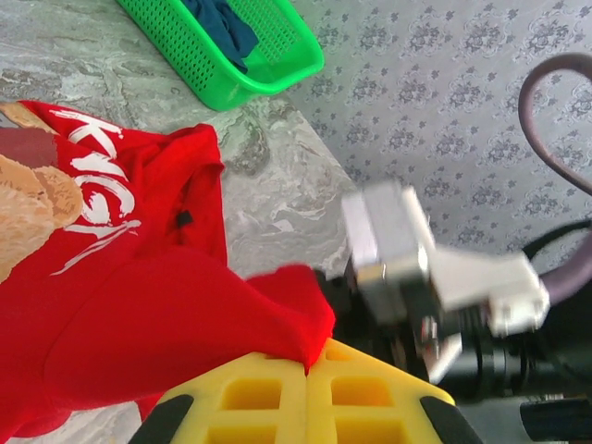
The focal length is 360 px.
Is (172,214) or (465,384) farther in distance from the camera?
(172,214)

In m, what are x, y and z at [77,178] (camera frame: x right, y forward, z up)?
(-0.189, 0.304, 0.037)

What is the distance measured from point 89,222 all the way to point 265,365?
0.286m

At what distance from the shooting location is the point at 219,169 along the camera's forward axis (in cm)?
42.2

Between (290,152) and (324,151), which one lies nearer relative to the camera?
(290,152)

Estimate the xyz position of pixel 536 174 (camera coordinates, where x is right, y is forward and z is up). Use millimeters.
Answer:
(395, 601, 81)

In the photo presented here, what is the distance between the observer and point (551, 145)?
573mm

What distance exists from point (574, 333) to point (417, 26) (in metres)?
0.572

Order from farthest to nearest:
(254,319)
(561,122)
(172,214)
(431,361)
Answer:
(561,122) > (172,214) > (431,361) > (254,319)

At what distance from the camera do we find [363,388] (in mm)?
72

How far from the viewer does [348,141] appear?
730 mm

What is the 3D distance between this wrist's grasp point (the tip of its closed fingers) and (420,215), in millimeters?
64

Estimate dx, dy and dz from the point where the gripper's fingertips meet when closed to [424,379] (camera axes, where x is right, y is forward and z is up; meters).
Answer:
(0.055, 0.071, -0.037)

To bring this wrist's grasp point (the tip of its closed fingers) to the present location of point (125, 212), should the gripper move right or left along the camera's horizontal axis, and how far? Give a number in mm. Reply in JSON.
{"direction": "left", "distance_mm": 158}

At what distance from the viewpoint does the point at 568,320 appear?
15.1 centimetres

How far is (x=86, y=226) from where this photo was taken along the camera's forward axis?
29.9 cm

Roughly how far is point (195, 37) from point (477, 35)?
0.421 m

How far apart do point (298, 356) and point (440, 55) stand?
2.087 ft

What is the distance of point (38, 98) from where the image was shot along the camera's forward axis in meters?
0.357

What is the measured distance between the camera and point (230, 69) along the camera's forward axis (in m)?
0.423

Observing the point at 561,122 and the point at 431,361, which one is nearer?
the point at 431,361

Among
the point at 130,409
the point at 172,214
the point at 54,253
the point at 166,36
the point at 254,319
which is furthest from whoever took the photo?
the point at 166,36

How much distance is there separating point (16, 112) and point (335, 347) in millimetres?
346

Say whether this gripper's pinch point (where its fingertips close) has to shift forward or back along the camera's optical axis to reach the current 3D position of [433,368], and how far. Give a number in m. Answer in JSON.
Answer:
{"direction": "forward", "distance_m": 0.072}

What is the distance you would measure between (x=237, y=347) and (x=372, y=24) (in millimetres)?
659

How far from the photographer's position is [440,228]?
723mm

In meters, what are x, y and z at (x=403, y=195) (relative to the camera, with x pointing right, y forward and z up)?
(0.037, 0.130, 0.010)
